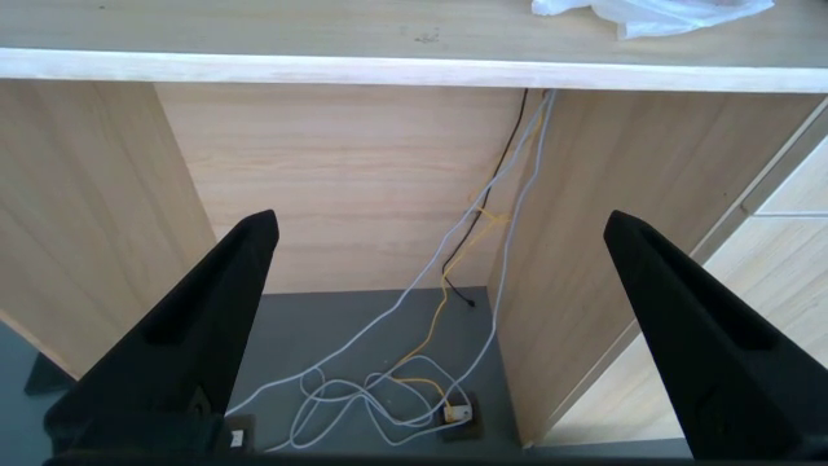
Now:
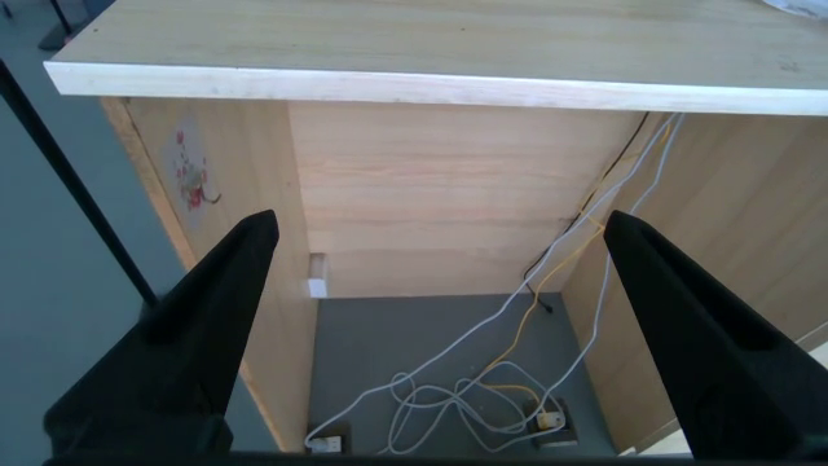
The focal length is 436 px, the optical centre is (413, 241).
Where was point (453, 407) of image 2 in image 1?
[360, 400]
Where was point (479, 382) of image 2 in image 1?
[390, 376]
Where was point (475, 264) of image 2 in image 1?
[390, 258]
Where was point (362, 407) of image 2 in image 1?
[269, 398]
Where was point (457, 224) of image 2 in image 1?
[360, 218]
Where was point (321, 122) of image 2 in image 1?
[196, 116]
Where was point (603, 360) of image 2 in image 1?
[512, 354]
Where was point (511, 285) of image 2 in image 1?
[428, 279]
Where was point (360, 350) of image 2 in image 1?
[275, 343]
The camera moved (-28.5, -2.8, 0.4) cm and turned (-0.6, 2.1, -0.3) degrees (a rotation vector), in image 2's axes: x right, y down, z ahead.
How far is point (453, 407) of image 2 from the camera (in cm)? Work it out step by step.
In image 1: (360, 400)
Lens distortion: small
Corrected for the turn = (360, 400) rotated by (0.6, -2.1, 0.3) degrees = (343, 395)
Shift in x = 343 - 453 = -110 px
Pixels from centre = 343 - 413 = -70 px
Depth = (focal length × move right - pixels from centre × move ahead) / shift = (436 × (-28.5) - (-70) × 0.4) / (-110) = (-12426 - (-28)) / (-110) = -12398 / (-110) = 112.7 cm
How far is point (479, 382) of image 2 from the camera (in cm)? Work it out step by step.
In image 1: (390, 376)
Lens distortion: small
Corrected for the turn = (390, 376) rotated by (0.6, -2.1, 0.3) degrees = (373, 371)
Shift in x = 373 - 479 = -106 px
Pixels from centre = 373 - 413 = -40 px
Depth = (focal length × move right - pixels from centre × move ahead) / shift = (436 × (-28.5) - (-40) × 0.4) / (-106) = (-12426 - (-16)) / (-106) = -12410 / (-106) = 117.1 cm
